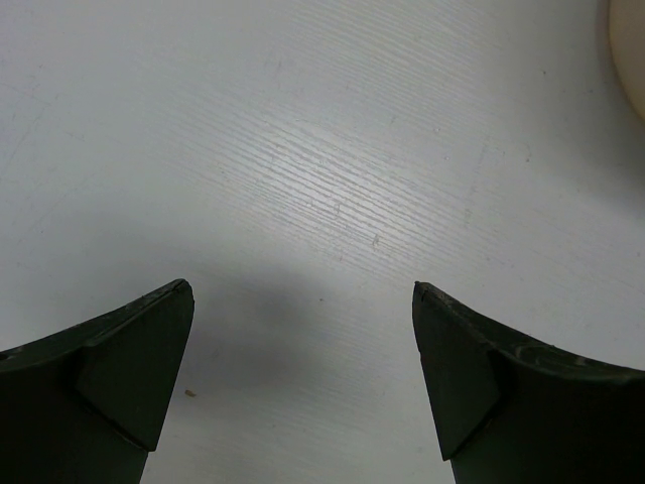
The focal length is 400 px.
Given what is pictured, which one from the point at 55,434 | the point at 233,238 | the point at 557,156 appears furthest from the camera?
the point at 557,156

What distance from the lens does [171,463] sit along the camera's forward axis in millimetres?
248

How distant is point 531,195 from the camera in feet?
0.880

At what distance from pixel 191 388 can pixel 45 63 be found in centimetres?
21.4

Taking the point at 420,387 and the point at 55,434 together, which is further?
the point at 420,387

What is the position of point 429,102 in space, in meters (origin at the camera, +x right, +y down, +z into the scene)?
(0.075, -0.094, 0.257)

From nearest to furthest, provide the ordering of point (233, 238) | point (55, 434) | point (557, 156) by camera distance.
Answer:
point (55, 434) < point (233, 238) < point (557, 156)

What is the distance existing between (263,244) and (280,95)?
94 millimetres

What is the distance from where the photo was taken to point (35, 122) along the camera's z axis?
0.231m

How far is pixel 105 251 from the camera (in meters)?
0.238

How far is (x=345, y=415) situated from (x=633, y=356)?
214 millimetres

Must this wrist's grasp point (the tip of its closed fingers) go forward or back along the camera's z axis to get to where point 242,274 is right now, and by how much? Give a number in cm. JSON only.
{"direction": "forward", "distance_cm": 9.9}

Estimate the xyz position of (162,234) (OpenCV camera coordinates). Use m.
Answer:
(-0.093, -0.007, 0.242)

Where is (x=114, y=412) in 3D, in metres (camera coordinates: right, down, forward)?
(-0.047, 0.039, 0.092)

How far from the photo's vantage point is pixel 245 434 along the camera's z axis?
253 mm

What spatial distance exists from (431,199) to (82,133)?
0.724ft

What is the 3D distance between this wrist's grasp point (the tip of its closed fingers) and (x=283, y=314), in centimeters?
10.7

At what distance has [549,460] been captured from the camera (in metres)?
0.065

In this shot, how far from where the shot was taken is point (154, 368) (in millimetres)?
115

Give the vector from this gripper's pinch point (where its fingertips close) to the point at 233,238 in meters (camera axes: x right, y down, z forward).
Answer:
(-0.045, -0.021, 0.097)

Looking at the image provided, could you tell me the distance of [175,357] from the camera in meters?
0.132

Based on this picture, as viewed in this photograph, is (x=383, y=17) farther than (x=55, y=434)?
Yes

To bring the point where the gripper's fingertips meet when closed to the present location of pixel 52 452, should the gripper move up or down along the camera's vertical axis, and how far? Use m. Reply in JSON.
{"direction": "down", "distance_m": 0.022}

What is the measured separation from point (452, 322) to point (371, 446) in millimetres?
194

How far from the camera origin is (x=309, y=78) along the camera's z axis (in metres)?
0.248

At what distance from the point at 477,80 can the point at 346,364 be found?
207 mm
